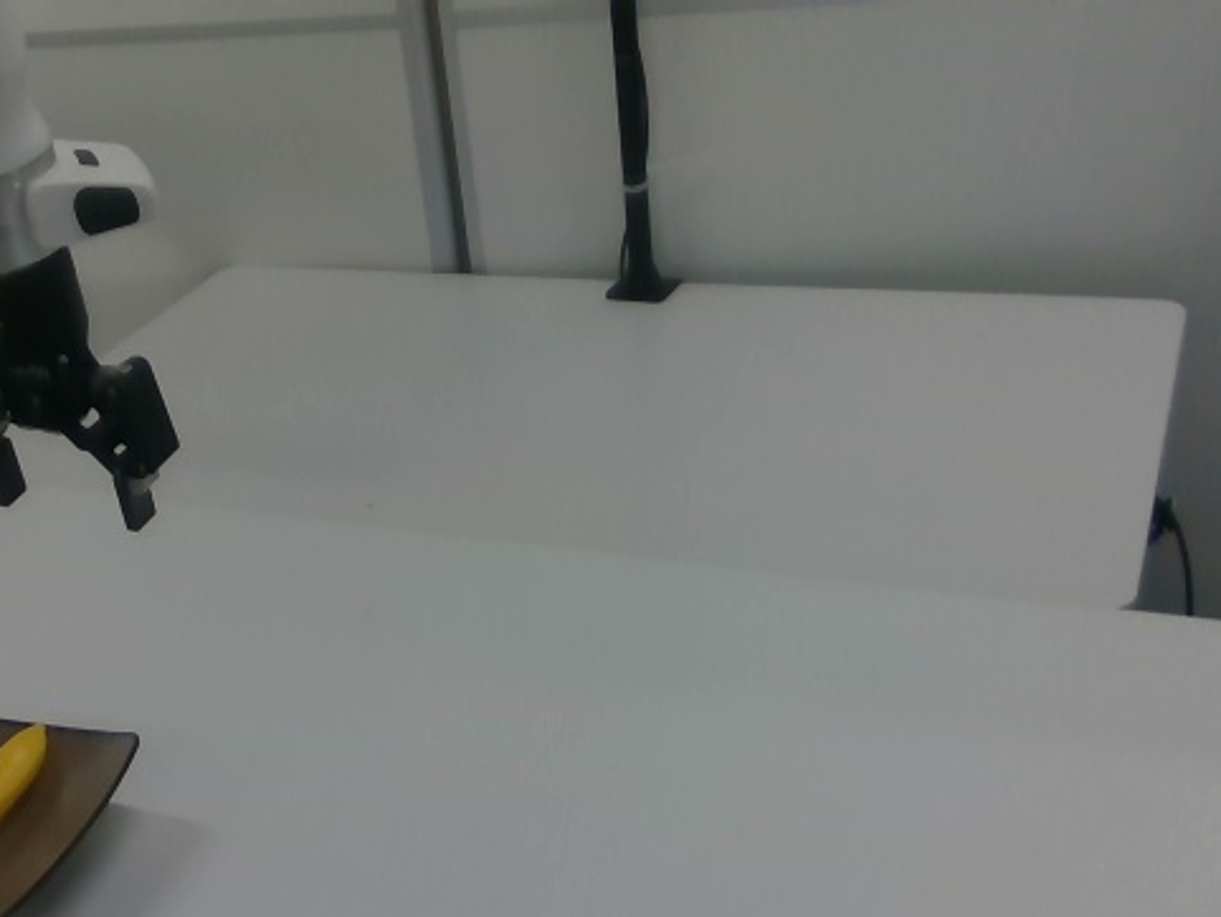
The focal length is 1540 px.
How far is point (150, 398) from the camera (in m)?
0.831
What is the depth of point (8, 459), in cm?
90.7
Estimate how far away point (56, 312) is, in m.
0.800
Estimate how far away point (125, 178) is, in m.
0.775
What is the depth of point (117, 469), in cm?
84.8
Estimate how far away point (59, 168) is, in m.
0.767
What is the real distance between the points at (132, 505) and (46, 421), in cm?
6.6
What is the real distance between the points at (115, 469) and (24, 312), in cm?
10.3
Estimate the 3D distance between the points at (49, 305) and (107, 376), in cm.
4.8
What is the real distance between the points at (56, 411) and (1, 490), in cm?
9.7
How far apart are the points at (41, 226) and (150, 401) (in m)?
0.111
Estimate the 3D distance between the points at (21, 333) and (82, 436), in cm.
6.9
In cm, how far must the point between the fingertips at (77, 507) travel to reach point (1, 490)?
4.7
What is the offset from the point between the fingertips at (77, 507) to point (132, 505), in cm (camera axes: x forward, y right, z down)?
-3.4, 4.0, 0.1
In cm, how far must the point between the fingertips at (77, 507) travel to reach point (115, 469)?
6.6
